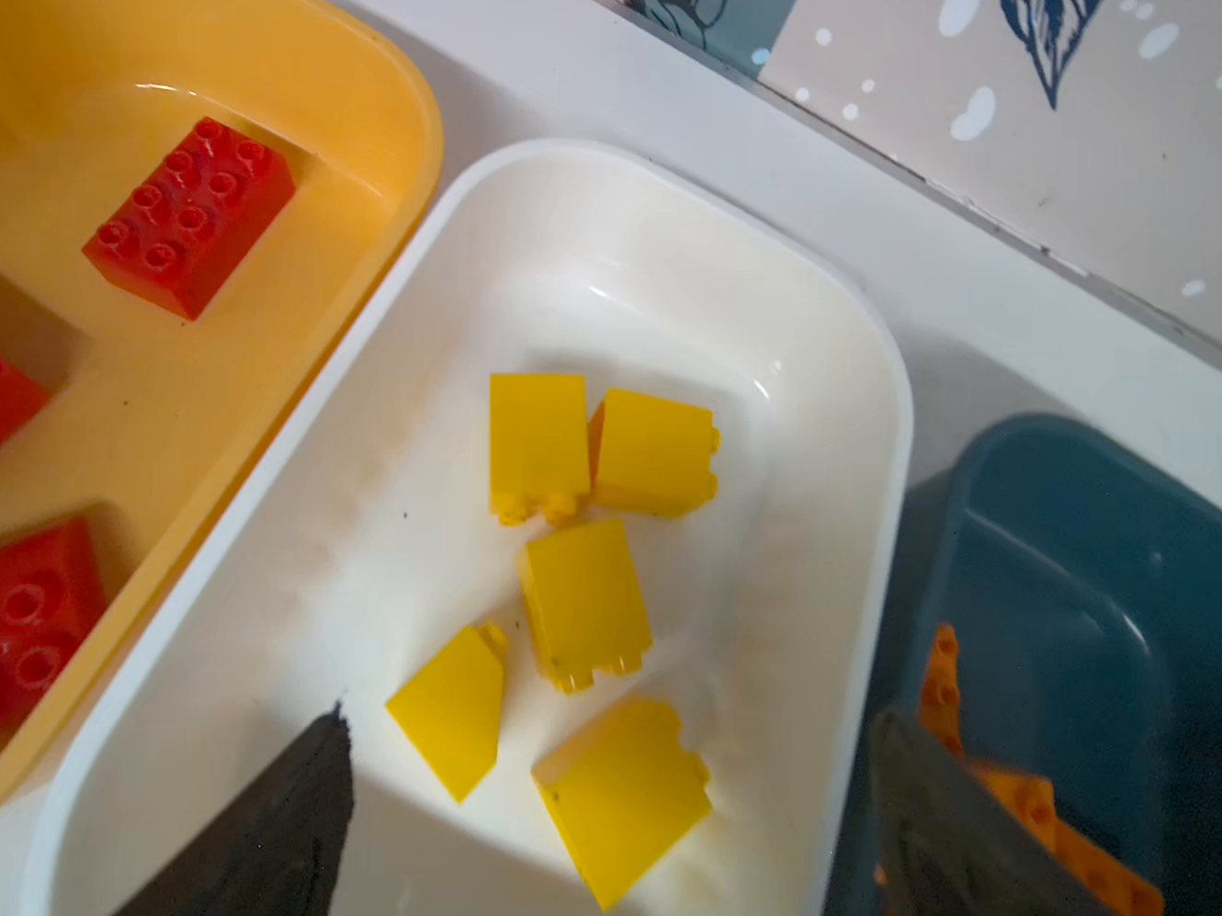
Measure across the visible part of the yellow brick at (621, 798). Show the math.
Real size ~ 4.0 cm
Endpoints: (564, 843), (684, 750)
Size in the image = sqrt((684 - 564)**2 + (843 - 750)**2) = 152 px
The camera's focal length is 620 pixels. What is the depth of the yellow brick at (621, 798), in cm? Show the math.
Depth = focal length * real size / size in the image = 620 * 4.0 / 152 = 16.3 cm
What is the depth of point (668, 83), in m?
0.32
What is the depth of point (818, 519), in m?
0.21
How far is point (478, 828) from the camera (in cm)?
18.8
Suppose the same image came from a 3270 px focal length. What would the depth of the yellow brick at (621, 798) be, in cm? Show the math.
Depth = focal length * real size / size in the image = 3270 * 4.0 / 152 = 86.1 cm
